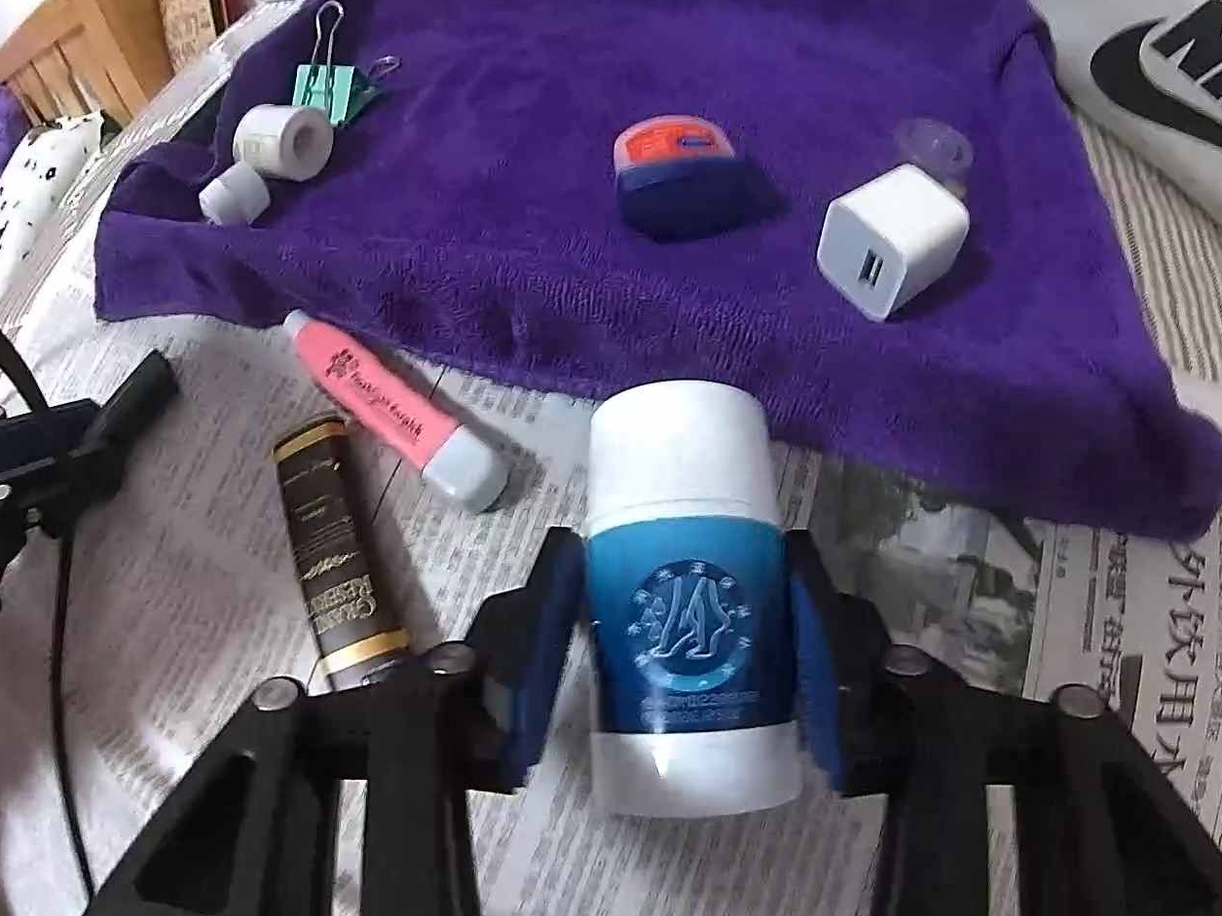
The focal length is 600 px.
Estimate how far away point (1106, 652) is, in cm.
10.9
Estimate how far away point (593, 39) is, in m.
0.221
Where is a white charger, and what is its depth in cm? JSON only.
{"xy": [891, 234], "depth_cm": 13.0}
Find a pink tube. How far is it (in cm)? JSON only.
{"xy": [453, 458], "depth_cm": 12.5}
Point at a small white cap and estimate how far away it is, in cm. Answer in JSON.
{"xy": [675, 450], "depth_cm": 10.3}
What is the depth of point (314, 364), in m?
0.140
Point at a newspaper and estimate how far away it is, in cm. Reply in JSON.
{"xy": [188, 607], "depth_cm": 11.4}
